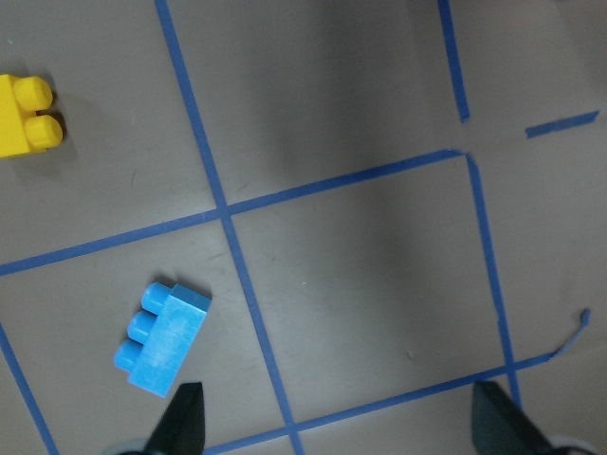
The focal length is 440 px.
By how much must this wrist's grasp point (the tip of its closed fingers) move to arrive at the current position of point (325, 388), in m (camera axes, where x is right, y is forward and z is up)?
(0.006, 0.276, -0.102)

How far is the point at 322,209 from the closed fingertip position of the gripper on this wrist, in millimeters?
250

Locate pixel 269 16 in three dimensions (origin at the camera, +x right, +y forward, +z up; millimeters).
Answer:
(-31, 364, 174)

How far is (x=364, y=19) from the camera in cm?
37.0

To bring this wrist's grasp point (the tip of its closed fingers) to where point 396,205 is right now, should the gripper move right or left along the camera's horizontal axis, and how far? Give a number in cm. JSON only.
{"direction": "right", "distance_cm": 7.0}

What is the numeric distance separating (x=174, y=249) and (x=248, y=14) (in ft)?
0.695

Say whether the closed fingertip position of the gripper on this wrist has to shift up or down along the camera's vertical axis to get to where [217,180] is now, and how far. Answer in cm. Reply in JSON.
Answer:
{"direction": "up", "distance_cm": 9.9}

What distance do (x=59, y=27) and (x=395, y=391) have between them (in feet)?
1.463

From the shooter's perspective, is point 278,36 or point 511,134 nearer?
point 278,36

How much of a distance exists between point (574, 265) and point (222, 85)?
37.4 cm

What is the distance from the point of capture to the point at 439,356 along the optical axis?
17.28 inches

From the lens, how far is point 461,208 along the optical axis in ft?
1.342

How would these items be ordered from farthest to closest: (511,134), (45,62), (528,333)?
1. (528,333)
2. (511,134)
3. (45,62)

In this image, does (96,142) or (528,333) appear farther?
(528,333)

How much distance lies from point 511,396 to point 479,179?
23.2 centimetres

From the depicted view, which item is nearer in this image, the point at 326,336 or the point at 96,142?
the point at 96,142

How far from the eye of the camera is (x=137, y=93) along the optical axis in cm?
36.8

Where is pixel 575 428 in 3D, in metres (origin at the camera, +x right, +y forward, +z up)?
(0.287, 0.467, -0.217)

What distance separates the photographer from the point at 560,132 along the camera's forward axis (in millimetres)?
401

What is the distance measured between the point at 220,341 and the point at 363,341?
5.45 inches

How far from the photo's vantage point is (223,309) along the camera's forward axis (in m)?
0.412

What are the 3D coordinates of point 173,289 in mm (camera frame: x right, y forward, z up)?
(-121, 395, -57)

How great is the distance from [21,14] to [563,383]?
60.8cm

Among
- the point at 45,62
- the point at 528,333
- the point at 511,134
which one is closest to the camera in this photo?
the point at 45,62

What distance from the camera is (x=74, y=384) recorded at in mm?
417

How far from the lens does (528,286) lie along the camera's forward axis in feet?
1.411

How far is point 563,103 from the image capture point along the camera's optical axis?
39.6 cm
